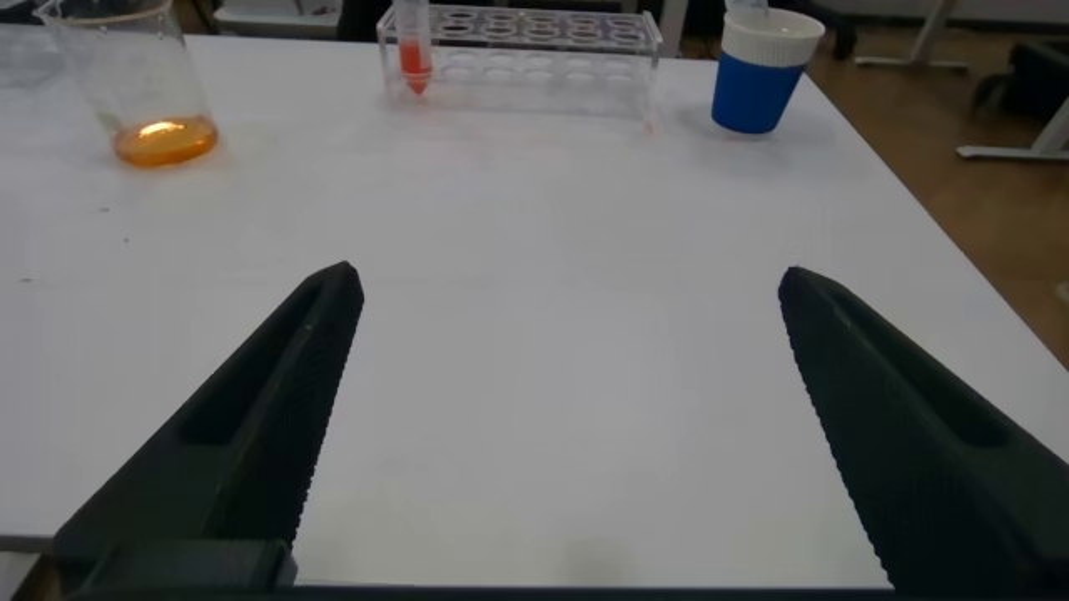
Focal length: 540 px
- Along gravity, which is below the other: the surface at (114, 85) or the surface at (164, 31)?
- The surface at (114, 85)
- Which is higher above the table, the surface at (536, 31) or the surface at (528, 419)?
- The surface at (536, 31)
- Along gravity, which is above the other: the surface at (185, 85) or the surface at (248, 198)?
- The surface at (185, 85)
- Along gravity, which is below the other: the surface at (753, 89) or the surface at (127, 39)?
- The surface at (753, 89)
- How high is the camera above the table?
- 22.5cm
